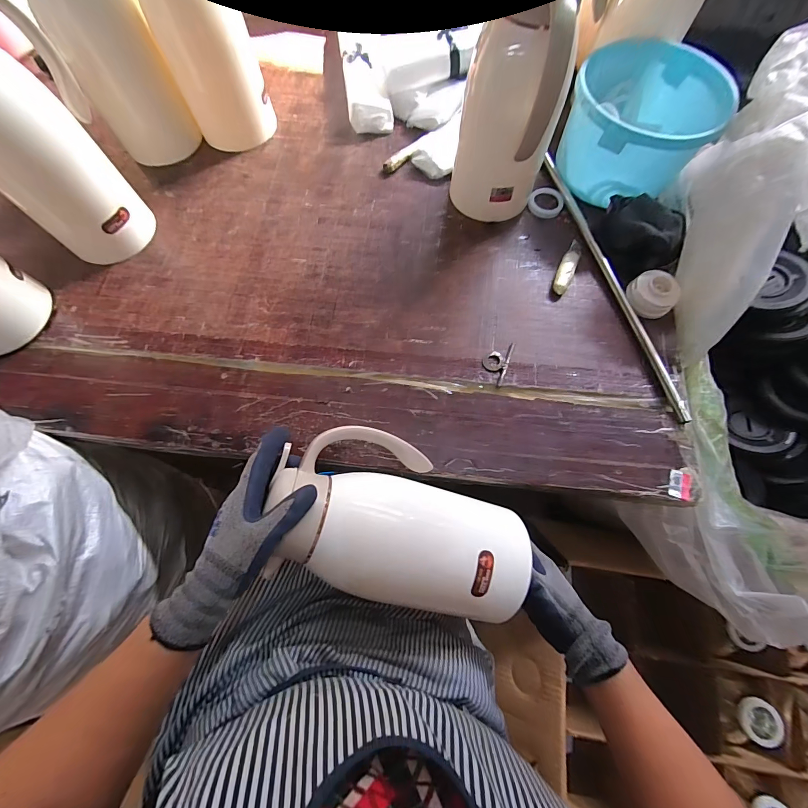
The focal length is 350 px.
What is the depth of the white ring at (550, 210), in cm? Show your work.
Endpoints: (527, 203), (564, 203)
Actual size: about 6.4 cm
Size in the image = 564 - 527 = 37 px
Distance = focal length * actual size / size in the image = 350 * 6.4 / 37 = 60.5 cm
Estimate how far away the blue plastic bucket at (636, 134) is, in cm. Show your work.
Endpoints: (569, 111), (736, 111)
Actual size: about 27.8 cm
Size in the image = 736 - 569 = 167 px
Distance = focal length * actual size / size in the image = 350 * 27.8 / 167 = 58.3 cm
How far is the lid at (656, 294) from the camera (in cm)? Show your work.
Endpoints: (625, 293), (680, 293)
Actual size: about 8.4 cm
Size in the image = 680 - 625 = 55 px
Distance = focal length * actual size / size in the image = 350 * 8.4 / 55 = 53.5 cm
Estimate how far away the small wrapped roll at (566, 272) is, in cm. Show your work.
Endpoints: (578, 241), (555, 297)
Actual size: about 9.7 cm
Size in the image = sqrt((578 - 555)^2 + (297 - 241)^2) = 61 px
Distance = focal length * actual size / size in the image = 350 * 9.7 / 61 = 55.7 cm
